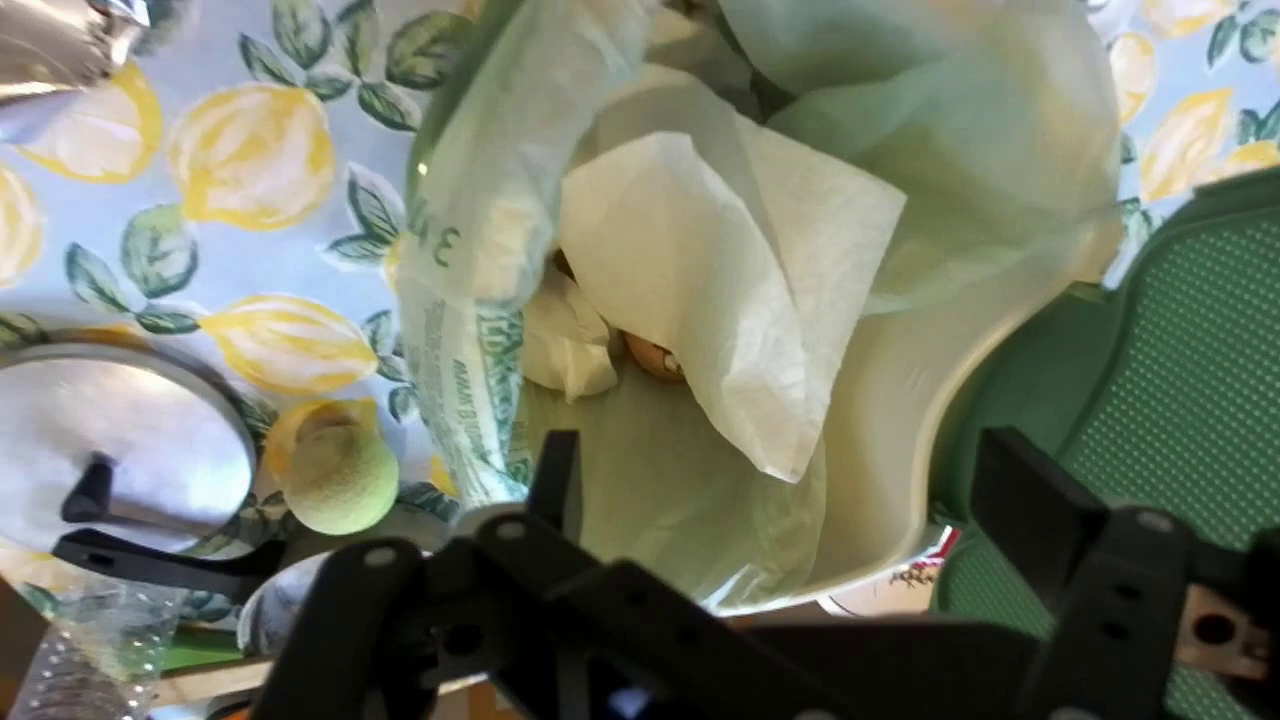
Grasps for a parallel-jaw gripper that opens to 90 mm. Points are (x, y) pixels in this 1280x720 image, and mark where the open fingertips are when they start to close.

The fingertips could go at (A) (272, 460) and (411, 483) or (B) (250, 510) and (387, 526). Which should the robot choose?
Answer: A

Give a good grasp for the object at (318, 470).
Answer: [[269, 466], [413, 475]]

